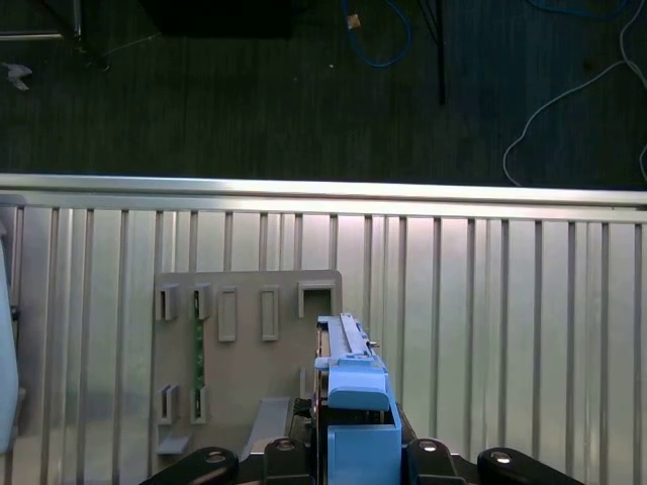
### quick check: the spot at pixel [457, 337] or the spot at pixel [555, 55] closer to cam?
The spot at pixel [457, 337].

### Is the spot at pixel [23, 159] less than 300 cm away from where the picture was taken?
Yes.

### Estimate the true distance between the spot at pixel [23, 159] and the spot at pixel [146, 225].
Approx. 114.3 cm.

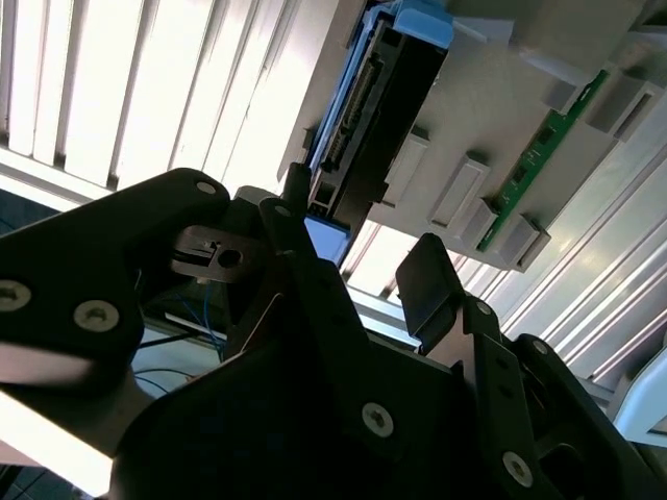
### quick check: the spot at pixel [377, 369] or the spot at pixel [263, 216] closer to cam?
The spot at pixel [377, 369].

### Is the spot at pixel [75, 51] less than 10 cm away from where the picture was taken?
No.

### Estimate the true distance between the spot at pixel [639, 164] and the spot at pixel [330, 194].
Approx. 27.0 cm.

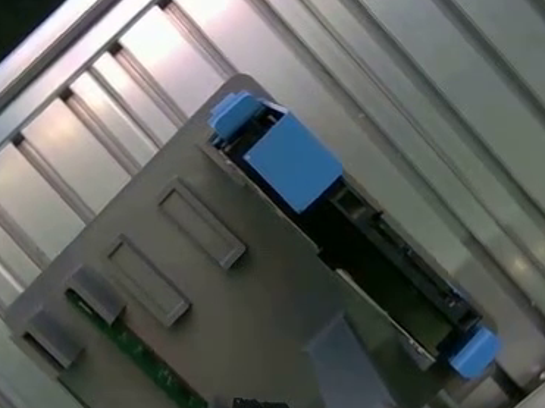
### quick check: the spot at pixel [163, 0] or the spot at pixel [303, 191] closer to cam?
The spot at pixel [303, 191].

### Is the spot at pixel [194, 380] less than 20 cm away from where the picture was taken?
No.

### Estimate the true distance between the spot at pixel [303, 191] and the spot at pixel [163, 0].
Approx. 19.9 cm.

